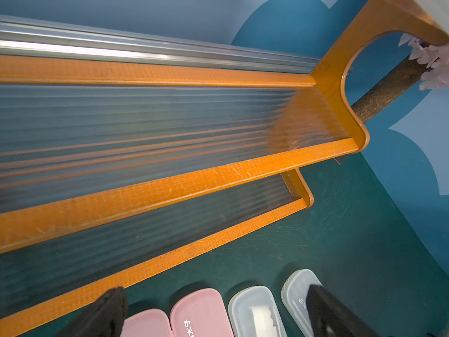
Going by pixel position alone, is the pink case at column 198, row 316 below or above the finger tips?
Below.

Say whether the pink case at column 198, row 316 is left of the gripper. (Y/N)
Y

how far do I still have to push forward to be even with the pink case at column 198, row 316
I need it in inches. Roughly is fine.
About 3 in.

